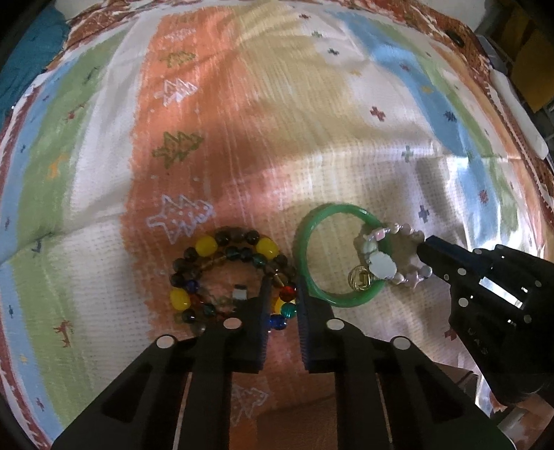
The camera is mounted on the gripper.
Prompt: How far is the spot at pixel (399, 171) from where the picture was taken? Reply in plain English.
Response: The spot at pixel (399, 171) lies at roughly 16.3 cm from the camera.

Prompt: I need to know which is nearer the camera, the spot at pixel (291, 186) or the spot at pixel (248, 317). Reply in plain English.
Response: Out of the spot at pixel (291, 186) and the spot at pixel (248, 317), closest to the camera is the spot at pixel (248, 317).

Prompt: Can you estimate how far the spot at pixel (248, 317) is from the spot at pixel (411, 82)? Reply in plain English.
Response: The real-world distance between the spot at pixel (411, 82) and the spot at pixel (248, 317) is approximately 34.7 cm.

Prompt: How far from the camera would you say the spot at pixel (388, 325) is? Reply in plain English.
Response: The spot at pixel (388, 325) sits 13.7 cm from the camera.

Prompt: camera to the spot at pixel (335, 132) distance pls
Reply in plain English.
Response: The estimated depth of the spot at pixel (335, 132) from the camera is 16.1 cm.

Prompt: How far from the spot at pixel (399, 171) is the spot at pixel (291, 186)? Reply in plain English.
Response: The estimated distance from the spot at pixel (399, 171) to the spot at pixel (291, 186) is 10.0 cm.

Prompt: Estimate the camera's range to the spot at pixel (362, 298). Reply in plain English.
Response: Along the camera's viewing axis, the spot at pixel (362, 298) is 13.9 cm out.

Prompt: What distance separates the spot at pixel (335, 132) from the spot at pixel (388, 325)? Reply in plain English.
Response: The Euclidean distance from the spot at pixel (335, 132) to the spot at pixel (388, 325) measures 15.8 cm.

